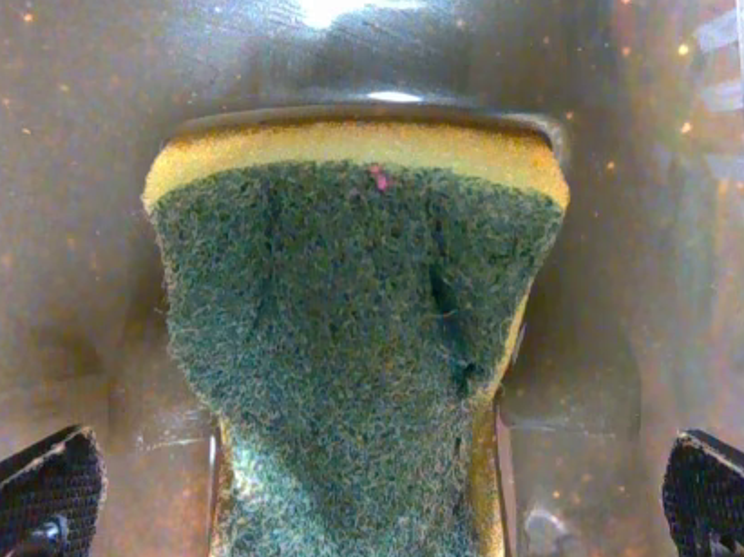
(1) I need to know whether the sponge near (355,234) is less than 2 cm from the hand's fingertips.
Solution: No
